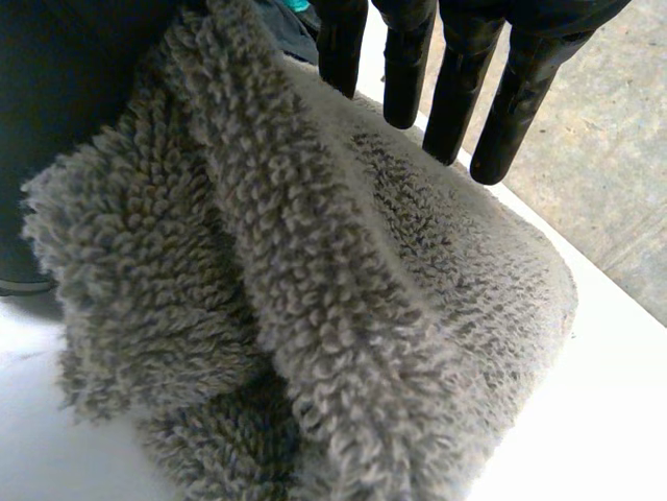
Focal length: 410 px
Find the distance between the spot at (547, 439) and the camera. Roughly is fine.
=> 16 cm
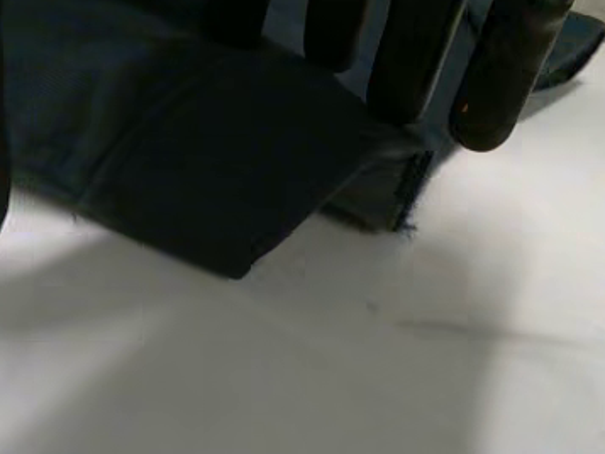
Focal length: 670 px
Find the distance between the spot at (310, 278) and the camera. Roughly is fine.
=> 15 cm
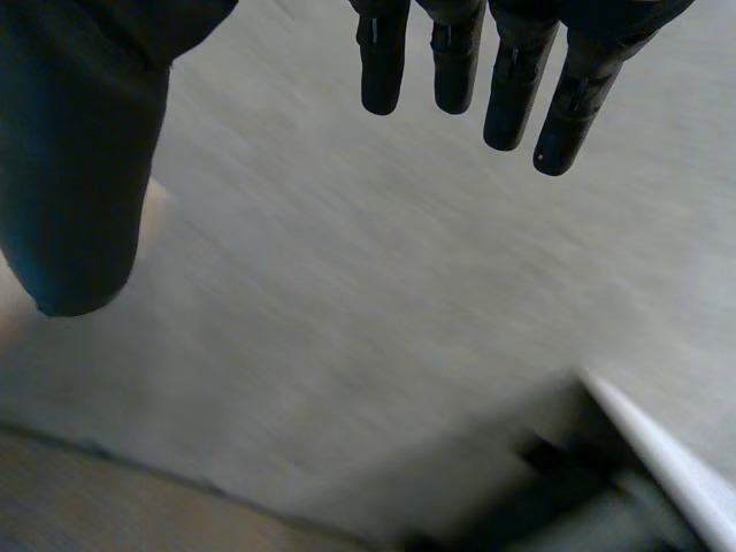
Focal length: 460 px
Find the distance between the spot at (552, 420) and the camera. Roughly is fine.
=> 108 cm
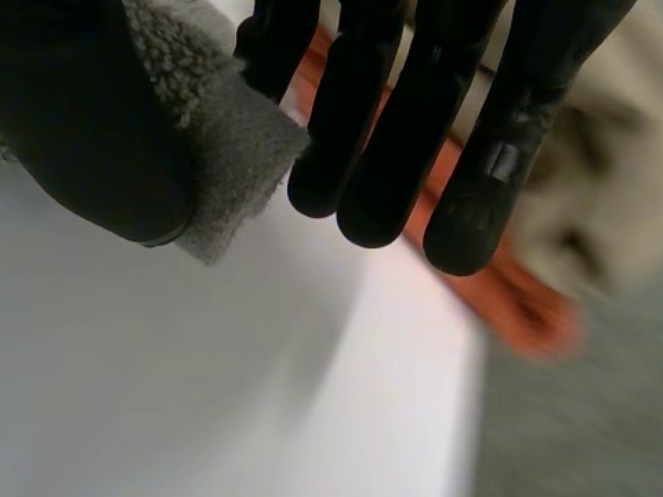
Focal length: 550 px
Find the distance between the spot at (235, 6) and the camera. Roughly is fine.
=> 28 cm
